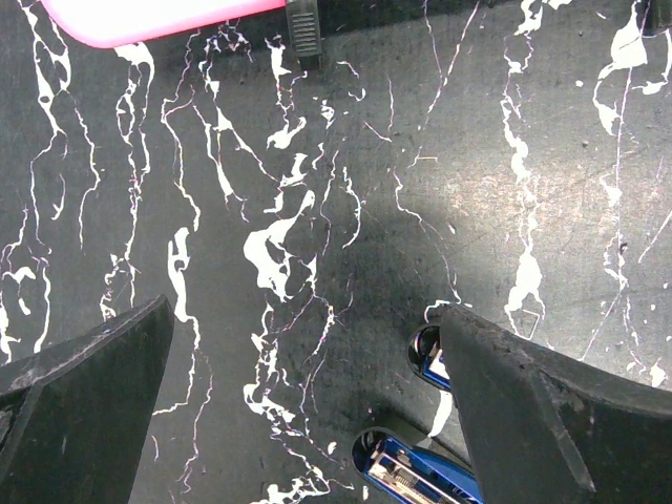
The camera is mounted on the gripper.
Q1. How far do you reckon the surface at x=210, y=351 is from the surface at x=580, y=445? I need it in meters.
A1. About 0.205 m apart.

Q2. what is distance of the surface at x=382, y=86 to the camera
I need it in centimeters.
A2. Approximately 22.2 cm.

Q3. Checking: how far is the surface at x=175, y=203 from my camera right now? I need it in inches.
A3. Around 9.7 in.

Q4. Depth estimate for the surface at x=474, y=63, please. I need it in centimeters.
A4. Depth: 21.4 cm.

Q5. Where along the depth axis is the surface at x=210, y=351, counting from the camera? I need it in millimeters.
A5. Around 247 mm.

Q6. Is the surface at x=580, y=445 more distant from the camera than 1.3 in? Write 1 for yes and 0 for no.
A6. 1

